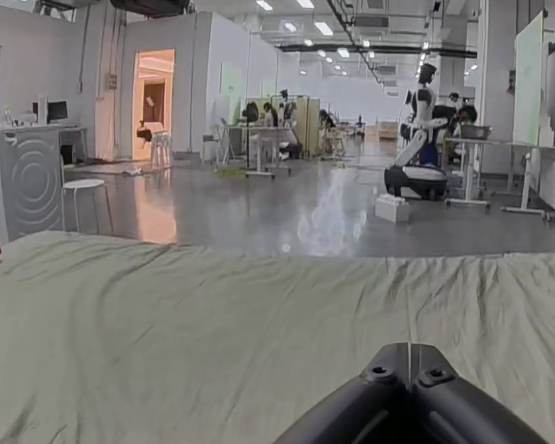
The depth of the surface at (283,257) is 1.052 metres.
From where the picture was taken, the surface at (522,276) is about 0.774 metres away.
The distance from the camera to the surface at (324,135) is 6.957 metres.
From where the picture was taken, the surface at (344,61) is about 6.839 metres away.
